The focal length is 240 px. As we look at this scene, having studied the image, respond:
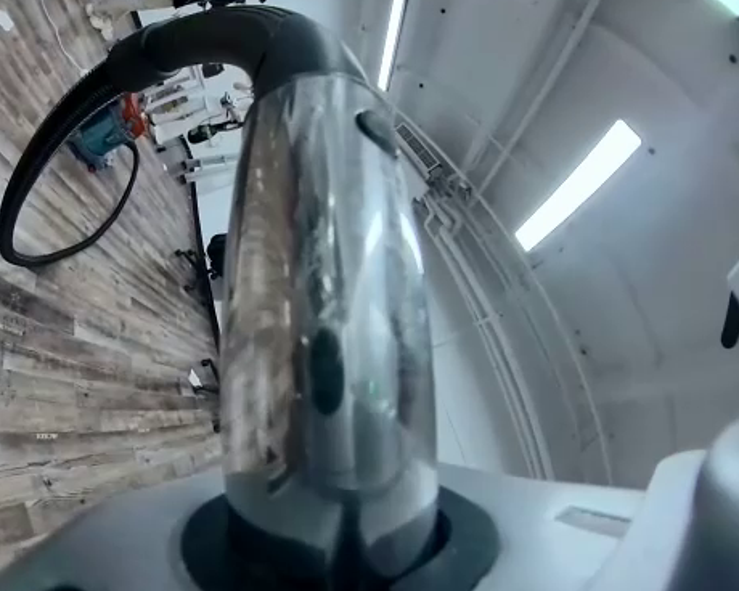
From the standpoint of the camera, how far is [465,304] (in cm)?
307.5

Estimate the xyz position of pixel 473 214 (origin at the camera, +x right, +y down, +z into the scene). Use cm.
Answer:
(132.2, -103.9, 304.1)

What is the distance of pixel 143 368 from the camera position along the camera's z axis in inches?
37.57

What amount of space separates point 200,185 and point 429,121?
355.7cm

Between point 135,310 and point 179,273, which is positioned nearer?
point 135,310

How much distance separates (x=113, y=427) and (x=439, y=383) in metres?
2.783

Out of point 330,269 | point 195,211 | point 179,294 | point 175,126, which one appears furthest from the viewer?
point 195,211

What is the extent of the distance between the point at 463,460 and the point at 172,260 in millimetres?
3639

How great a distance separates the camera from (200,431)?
1278 millimetres

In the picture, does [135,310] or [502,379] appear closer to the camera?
[135,310]

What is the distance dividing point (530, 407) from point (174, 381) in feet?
10.274

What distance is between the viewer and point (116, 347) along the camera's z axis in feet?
2.575

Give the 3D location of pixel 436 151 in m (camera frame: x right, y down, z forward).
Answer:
(0.868, -1.807, 2.912)

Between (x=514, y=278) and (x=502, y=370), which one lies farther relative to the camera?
(x=514, y=278)

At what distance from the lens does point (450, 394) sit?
2.575 m

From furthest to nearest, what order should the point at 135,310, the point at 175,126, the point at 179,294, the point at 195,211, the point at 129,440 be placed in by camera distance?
the point at 195,211, the point at 175,126, the point at 179,294, the point at 135,310, the point at 129,440

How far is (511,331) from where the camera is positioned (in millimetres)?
2666

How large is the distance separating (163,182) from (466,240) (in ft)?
11.838

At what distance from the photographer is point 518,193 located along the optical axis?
2.544 metres

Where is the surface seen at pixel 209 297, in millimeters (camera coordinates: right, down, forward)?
(-1826, -16, 2431)

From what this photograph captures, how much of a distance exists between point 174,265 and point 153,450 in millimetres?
1695

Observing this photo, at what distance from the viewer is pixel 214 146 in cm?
334.8

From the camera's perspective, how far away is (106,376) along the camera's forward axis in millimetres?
653
